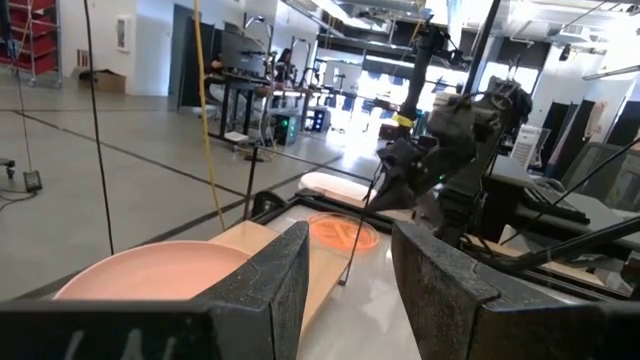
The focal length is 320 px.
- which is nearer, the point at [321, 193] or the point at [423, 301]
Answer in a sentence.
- Looking at the point at [321, 193] and the point at [423, 301], the camera sits closer to the point at [423, 301].
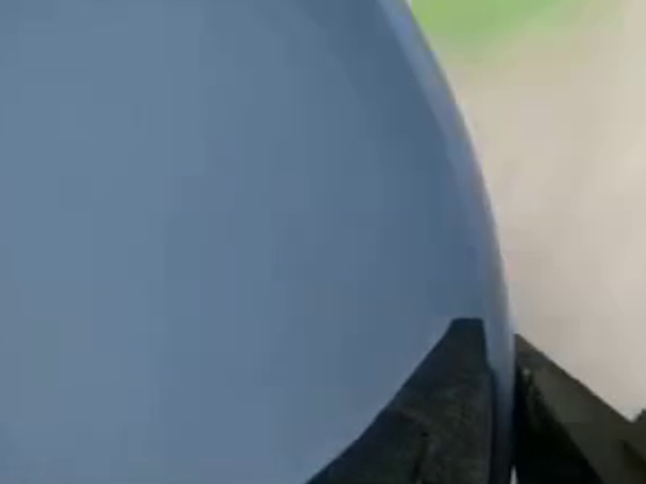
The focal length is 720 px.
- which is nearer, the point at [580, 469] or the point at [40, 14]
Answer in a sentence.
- Looking at the point at [580, 469] and the point at [40, 14], the camera sits closer to the point at [580, 469].
